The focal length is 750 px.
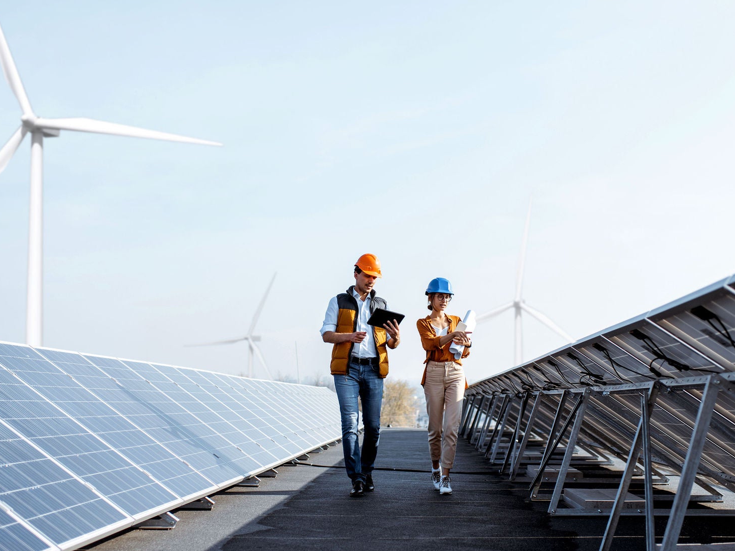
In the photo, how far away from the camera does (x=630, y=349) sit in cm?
610

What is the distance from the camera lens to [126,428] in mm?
7947

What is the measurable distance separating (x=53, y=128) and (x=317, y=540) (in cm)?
1792

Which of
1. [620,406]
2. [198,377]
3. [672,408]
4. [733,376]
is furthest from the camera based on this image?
[198,377]

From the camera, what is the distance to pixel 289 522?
24.0 feet

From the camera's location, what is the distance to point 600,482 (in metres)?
12.0

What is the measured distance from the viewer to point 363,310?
987 centimetres

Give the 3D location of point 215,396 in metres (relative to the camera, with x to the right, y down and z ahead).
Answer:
(-2.68, 2.13, 13.08)

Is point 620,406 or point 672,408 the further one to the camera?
point 620,406

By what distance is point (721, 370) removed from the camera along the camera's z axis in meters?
5.07

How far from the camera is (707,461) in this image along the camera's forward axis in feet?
26.2

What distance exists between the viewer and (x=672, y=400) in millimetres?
6332

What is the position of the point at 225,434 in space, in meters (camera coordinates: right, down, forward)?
(-2.06, 2.30, 10.74)

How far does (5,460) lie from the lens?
539cm

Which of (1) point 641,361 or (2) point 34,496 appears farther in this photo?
(1) point 641,361

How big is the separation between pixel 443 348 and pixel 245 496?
3210 millimetres

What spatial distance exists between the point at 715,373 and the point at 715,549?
1673mm

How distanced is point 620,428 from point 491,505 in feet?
6.09

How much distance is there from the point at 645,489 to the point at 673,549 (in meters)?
0.77

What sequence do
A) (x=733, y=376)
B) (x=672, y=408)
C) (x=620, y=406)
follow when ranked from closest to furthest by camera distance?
(x=733, y=376) < (x=672, y=408) < (x=620, y=406)

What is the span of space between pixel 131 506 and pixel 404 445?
1711cm

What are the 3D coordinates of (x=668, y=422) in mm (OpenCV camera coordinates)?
(3106, 1522, 7640)

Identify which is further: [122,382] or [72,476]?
[122,382]
